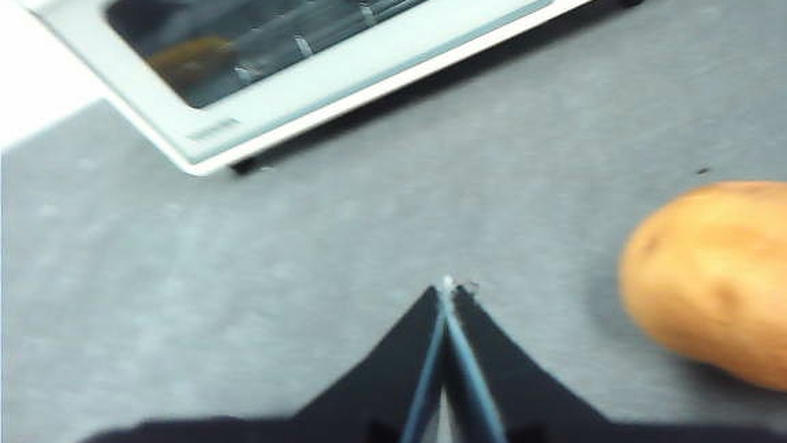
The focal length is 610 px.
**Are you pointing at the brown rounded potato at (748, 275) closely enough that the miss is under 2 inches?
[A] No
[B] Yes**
[A]

